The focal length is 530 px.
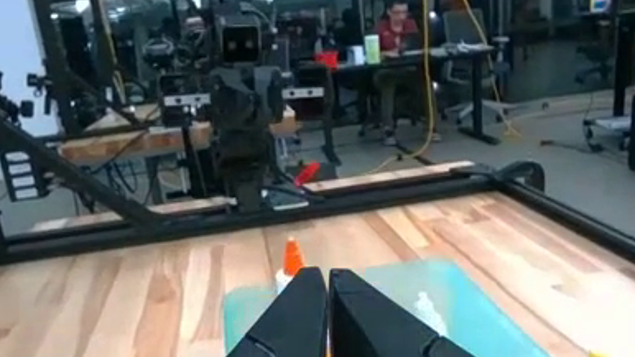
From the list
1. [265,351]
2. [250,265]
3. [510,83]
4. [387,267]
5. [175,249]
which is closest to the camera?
[265,351]

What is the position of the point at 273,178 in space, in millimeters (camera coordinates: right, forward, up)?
(-66, 791, 0)

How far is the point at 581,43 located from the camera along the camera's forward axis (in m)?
5.092

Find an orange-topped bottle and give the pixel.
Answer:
[290,257]

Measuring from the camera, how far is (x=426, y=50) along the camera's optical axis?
15.341 ft

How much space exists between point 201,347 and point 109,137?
1462 mm

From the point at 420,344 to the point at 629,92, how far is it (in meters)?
5.117

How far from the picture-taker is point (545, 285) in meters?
0.518

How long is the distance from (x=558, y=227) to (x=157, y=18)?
158.05 inches

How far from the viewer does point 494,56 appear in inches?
198.20

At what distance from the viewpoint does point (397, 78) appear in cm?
490.6

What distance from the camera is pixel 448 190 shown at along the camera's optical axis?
2.647 ft

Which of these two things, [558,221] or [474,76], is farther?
[474,76]

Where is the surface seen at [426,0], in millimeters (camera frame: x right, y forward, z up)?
(926, 4734, 1517)

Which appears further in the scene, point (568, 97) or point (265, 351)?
point (568, 97)

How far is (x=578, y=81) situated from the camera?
523.0cm

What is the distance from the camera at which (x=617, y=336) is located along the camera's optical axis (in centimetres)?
42.8

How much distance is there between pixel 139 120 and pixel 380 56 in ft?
10.743
